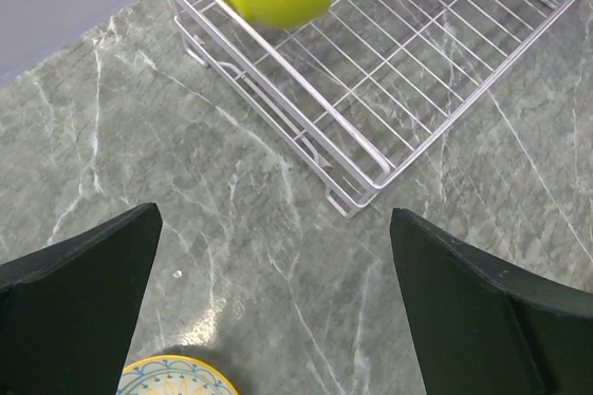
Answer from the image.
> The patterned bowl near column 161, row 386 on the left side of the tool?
yes
